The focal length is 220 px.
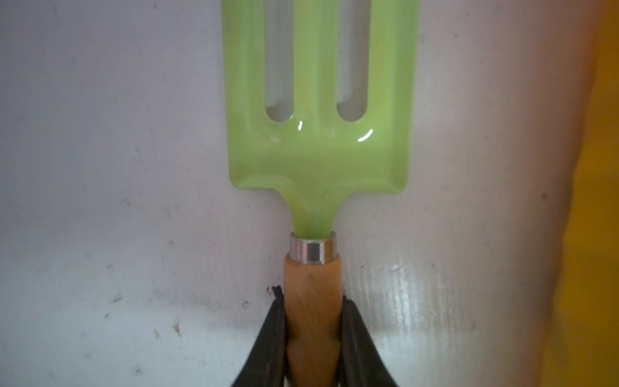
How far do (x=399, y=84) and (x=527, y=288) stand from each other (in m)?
0.094

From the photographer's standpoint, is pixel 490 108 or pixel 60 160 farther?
pixel 60 160

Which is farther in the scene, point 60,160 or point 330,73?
point 60,160

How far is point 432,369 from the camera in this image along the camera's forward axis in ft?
0.321

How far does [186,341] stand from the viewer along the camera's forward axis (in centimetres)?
10.9

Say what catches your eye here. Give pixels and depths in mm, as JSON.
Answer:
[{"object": "green hand rake", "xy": [318, 161], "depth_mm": 87}]

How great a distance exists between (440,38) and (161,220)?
5.49 inches

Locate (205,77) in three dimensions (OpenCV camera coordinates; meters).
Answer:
(-0.045, -0.046, 0.094)

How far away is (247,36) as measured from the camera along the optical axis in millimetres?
86

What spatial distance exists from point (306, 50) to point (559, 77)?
94mm

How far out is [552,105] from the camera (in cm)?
8.0

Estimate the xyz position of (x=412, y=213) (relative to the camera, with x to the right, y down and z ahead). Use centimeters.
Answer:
(4.3, 0.9, 9.0)

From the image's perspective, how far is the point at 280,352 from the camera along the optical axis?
0.225 feet

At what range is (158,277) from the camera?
107 mm

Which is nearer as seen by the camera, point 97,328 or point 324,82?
point 324,82

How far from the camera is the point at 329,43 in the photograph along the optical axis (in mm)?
81

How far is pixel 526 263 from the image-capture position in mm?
88

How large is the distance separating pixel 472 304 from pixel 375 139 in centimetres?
7.8
